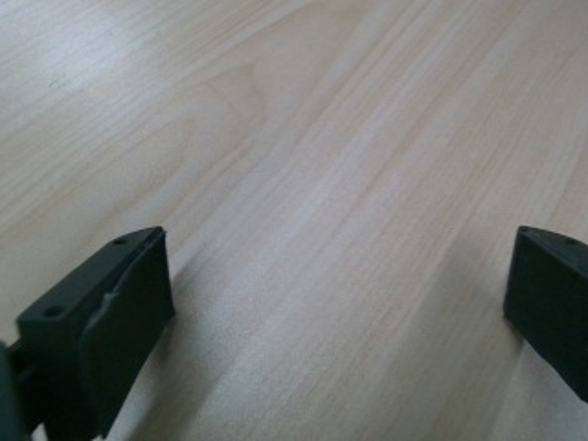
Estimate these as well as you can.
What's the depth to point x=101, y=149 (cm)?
13.2 cm
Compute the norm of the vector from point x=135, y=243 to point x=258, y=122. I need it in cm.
6.8 cm
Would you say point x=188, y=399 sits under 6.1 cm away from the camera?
no
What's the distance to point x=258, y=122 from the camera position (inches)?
5.3 in
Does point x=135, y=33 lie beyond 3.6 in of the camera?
yes
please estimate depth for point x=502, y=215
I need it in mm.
117 mm
